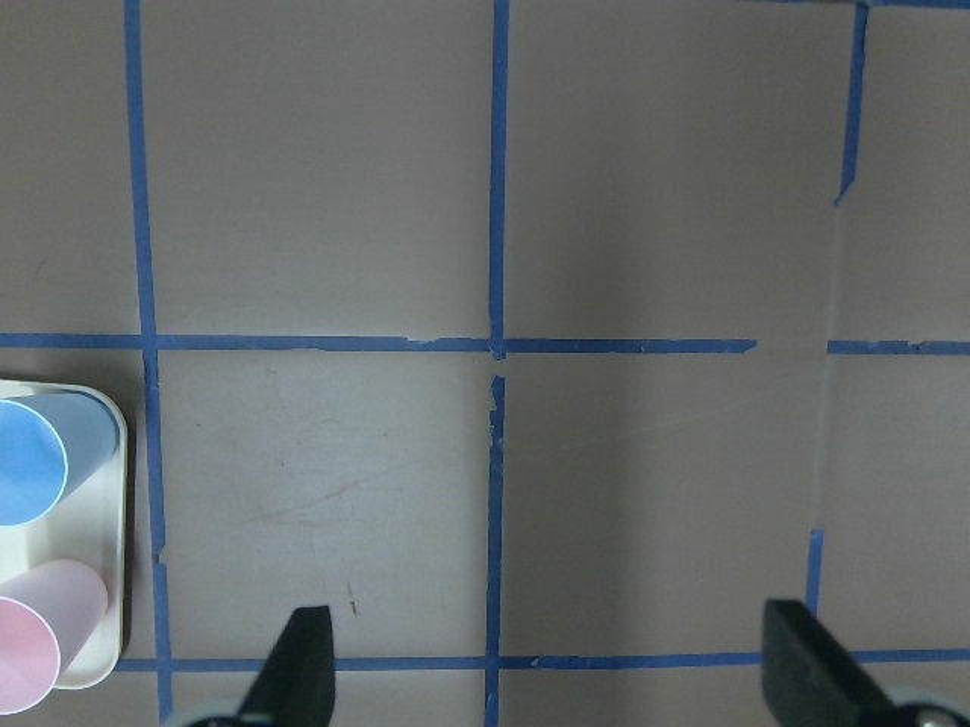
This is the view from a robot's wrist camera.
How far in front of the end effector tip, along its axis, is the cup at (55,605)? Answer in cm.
about 26.3 cm

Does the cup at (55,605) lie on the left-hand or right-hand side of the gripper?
left

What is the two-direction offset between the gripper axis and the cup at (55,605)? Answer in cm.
left 28.6 cm; down 12.3 cm

